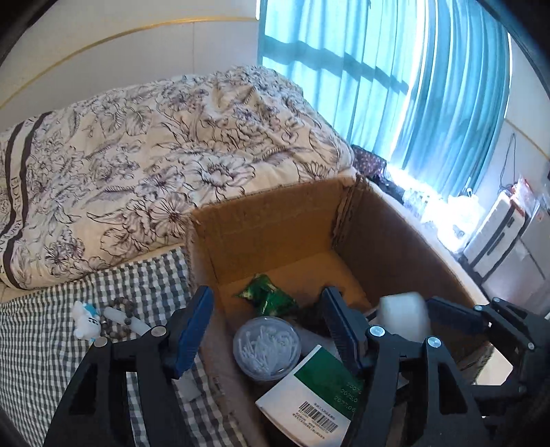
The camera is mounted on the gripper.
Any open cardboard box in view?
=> yes
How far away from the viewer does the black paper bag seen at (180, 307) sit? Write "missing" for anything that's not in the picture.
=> missing
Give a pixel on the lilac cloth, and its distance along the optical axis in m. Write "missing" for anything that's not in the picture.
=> missing
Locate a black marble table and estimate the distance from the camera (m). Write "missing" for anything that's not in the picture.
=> missing
